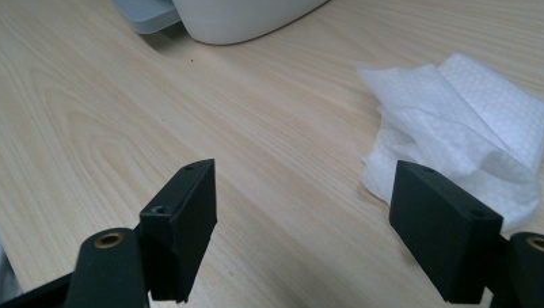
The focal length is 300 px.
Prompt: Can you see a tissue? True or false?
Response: True.

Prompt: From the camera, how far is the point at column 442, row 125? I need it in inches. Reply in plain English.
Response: About 4.9 in from the camera.

